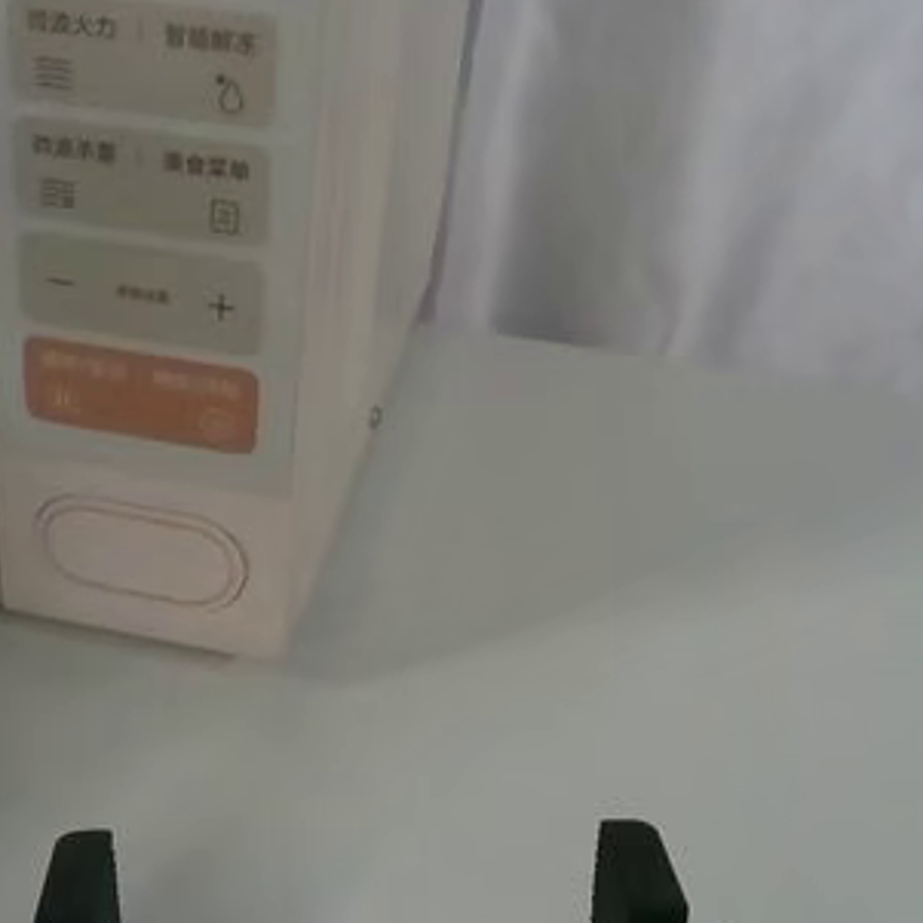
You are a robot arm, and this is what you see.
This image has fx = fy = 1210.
the orange key length estimate: 2.3 inches
